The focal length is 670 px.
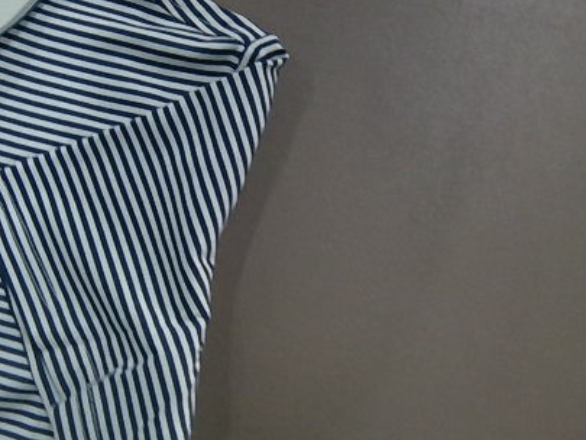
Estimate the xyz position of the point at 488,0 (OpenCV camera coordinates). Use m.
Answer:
(0.103, -0.115, 0.363)

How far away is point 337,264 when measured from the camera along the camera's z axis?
0.346 m

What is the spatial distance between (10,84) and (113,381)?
0.169 m

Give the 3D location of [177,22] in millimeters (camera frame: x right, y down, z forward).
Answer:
(-63, -107, 362)

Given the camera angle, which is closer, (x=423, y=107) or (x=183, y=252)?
(x=183, y=252)

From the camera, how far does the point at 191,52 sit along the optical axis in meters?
0.351

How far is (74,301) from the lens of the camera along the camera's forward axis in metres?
0.334

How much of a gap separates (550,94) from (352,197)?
115 millimetres

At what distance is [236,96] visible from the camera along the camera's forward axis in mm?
341

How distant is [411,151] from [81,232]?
176 millimetres

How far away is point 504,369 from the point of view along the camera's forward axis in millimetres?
339

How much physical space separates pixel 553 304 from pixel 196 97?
210 mm

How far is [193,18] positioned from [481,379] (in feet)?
0.790

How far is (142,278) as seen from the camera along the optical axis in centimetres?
33.3

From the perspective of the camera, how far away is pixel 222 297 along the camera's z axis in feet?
1.128

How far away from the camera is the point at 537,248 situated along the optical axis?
1.137 ft

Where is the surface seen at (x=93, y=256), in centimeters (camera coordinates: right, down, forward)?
(-10.1, 1.9, 33.4)

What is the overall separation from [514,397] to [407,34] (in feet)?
0.638

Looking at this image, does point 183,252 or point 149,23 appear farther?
point 149,23

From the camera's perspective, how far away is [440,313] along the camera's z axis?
0.342 meters
